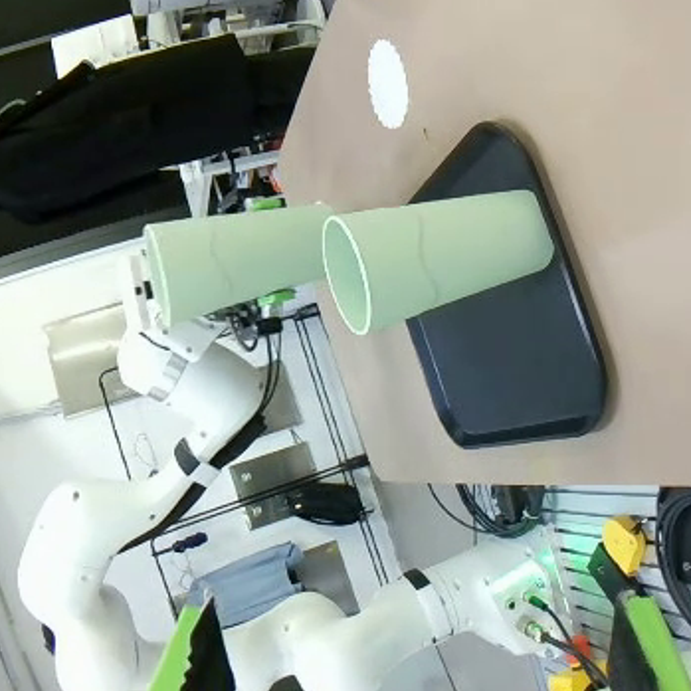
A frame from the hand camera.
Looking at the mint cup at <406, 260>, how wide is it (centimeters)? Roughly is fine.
7
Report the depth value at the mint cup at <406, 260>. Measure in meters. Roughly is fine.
0.47
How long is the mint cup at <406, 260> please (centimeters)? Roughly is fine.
17
